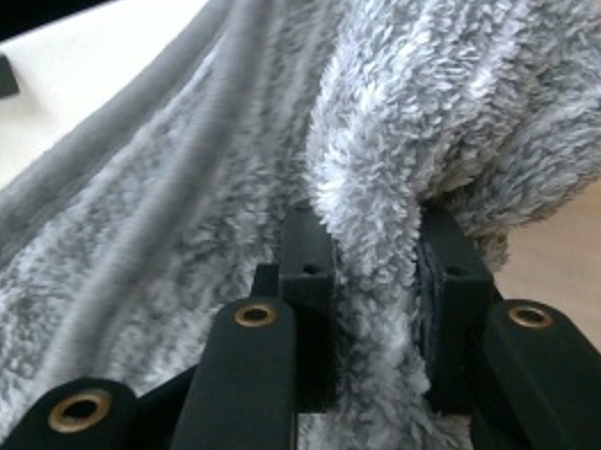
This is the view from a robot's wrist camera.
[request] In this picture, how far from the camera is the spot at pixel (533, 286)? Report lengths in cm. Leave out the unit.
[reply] 21.6
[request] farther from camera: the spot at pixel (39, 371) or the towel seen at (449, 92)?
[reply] spot at pixel (39, 371)
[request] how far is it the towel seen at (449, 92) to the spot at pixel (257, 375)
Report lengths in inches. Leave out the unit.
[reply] 2.3
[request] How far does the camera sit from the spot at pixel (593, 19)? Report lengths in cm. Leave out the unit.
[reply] 8.9
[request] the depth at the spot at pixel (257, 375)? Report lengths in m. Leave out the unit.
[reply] 0.061
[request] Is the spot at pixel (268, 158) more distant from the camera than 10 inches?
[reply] no
